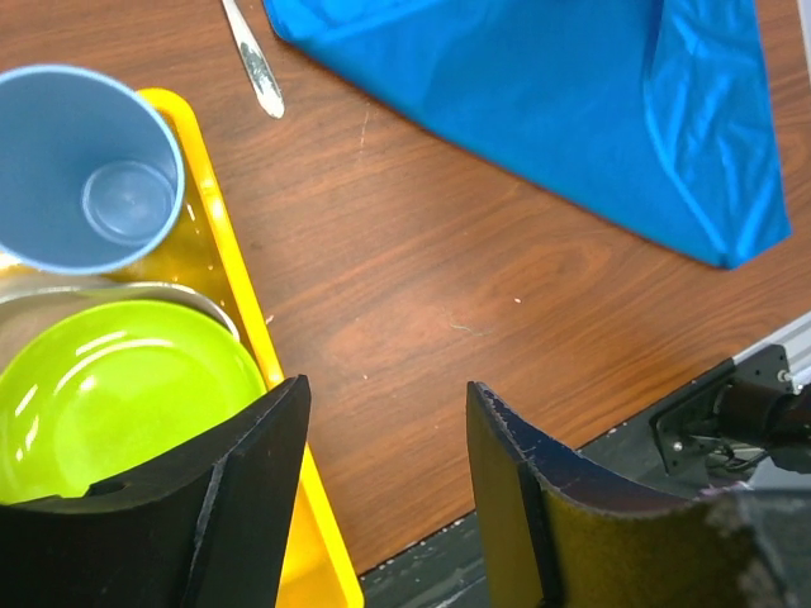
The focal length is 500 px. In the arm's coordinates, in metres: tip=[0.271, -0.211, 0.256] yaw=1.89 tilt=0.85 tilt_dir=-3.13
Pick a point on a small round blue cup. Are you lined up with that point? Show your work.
Small round blue cup: pixel (91, 161)
Where the gripper would land if it went straight down: (295, 325)
Gap right in the image: about -0.126 m
Gap up in the image: about 0.105 m
Image right, in the arm's axes = (cos(yaw), sin(yaw)) = (cos(1.89), sin(1.89)) = (-0.314, 0.949)
Image up, in the arm's axes = (-sin(yaw), cos(yaw)) = (-0.949, -0.314)
Move = gap right * image right + gap up * image up = -0.126 * (-0.314, 0.949) + 0.105 * (-0.949, -0.314) = (-0.060, -0.153) m
Target = tip + move = (0.271, -0.211) + (-0.060, -0.153) = (0.211, -0.364) m
Length of the move = sqrt((-0.060)^2 + (-0.153)^2) = 0.164 m
Lined up (within 0.02 m)? 0.164 >= 0.02, so no
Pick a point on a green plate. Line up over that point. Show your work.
Green plate: pixel (128, 379)
Where the gripper would land if it went straight down: (295, 325)
Gap right in the image: about -0.103 m
Gap up in the image: about -0.025 m
Image right, in the arm's axes = (cos(yaw), sin(yaw)) = (cos(1.89), sin(1.89)) = (-0.314, 0.949)
Image up, in the arm's axes = (-sin(yaw), cos(yaw)) = (-0.949, -0.314)
Move = gap right * image right + gap up * image up = -0.103 * (-0.314, 0.949) + (-0.025) * (-0.949, -0.314) = (0.056, -0.090) m
Target = tip + move = (0.271, -0.211) + (0.056, -0.090) = (0.327, -0.301) m
Length of the move = sqrt(0.056^2 + (-0.090)^2) = 0.106 m
Lined up before moving (within 0.02 m)? 0.106 >= 0.02, so no
